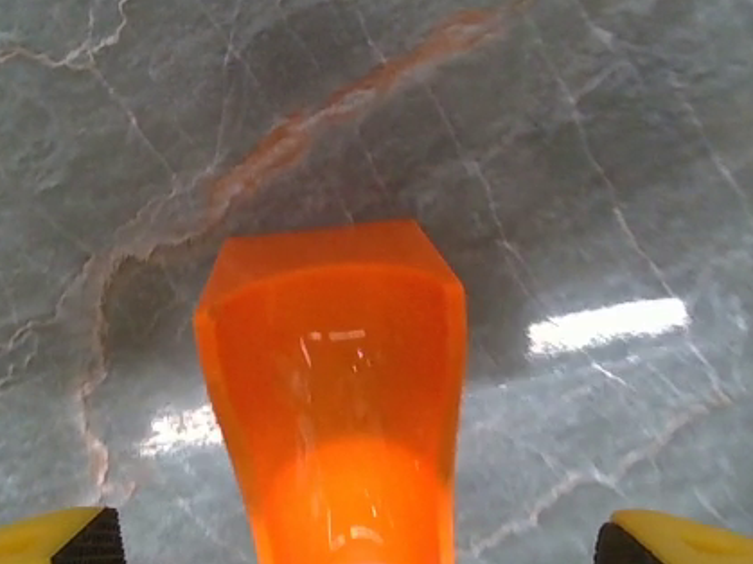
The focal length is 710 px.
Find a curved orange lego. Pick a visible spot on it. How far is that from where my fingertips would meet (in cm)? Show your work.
Where the fingertips would meet: at (357, 543), depth ≈ 9.4 cm
Curved orange lego: at (331, 329), depth ≈ 9.6 cm
Forward = object depth - fingertip depth = 9.6 - 9.4 = 0.2 cm
Right of the fingertips ≈ -0.4 cm
Down from the fingertips ≈ -2.8 cm
Distance = sqrt(forward^2 + right^2 + down^2) = sqrt(0.2^2 + (-0.4)^2 + (-2.8)^2) = 2.8 cm
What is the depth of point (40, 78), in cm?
10.7
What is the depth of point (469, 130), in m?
0.114
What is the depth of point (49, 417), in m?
0.124
